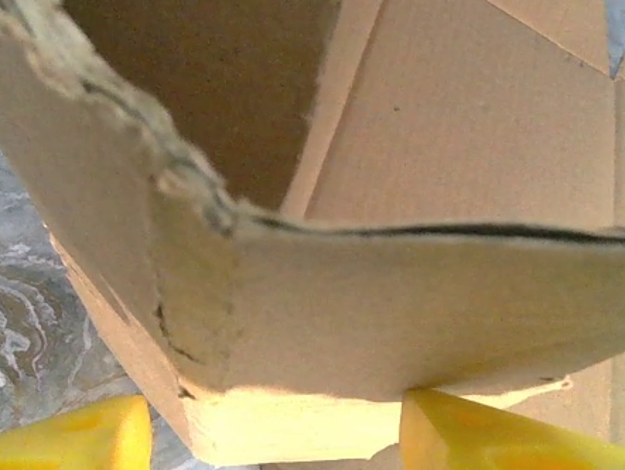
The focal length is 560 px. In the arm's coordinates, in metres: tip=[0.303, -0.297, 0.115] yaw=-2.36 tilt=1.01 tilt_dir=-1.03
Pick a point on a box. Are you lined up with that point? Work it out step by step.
Box: pixel (231, 300)
Going straight down, the gripper lands at: (272, 423)
Gap right in the image ≈ -0.020 m
Gap up in the image ≈ 0.004 m
Image right, in the arm's axes = (cos(yaw), sin(yaw)) = (cos(-2.36), sin(-2.36)) = (-0.710, -0.704)
Image up, in the arm's axes = (-sin(yaw), cos(yaw)) = (0.704, -0.710)
Move = gap right · image right + gap up · image up = -0.020 · (-0.710, -0.704) + 0.004 · (0.704, -0.710) = (0.017, 0.011) m
New position = tip + move = (0.303, -0.297) + (0.017, 0.011) = (0.320, -0.286) m
Length of the move = √(0.017² + 0.011²) = 0.02025 m
Lined up (within 0.02 m)? 0.02025 ≥ 0.02, so no
